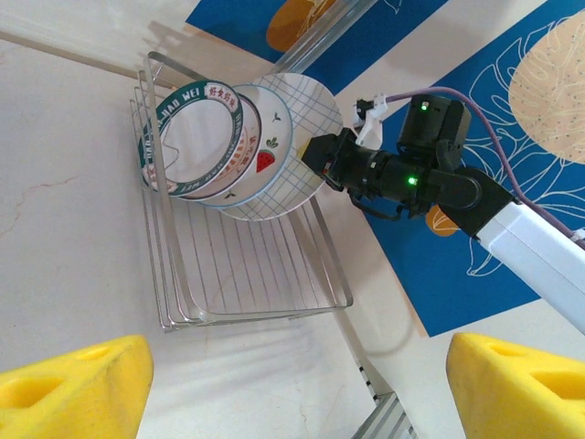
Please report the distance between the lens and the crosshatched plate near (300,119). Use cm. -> approximately 56.2 cm
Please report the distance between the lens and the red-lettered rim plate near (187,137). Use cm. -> approximately 51.8 cm
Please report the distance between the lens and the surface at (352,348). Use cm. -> approximately 72.1 cm
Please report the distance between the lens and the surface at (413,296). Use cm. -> approximately 70.7 cm
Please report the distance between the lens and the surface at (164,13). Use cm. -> approximately 57.0 cm
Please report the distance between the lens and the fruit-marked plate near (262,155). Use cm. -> approximately 52.0 cm
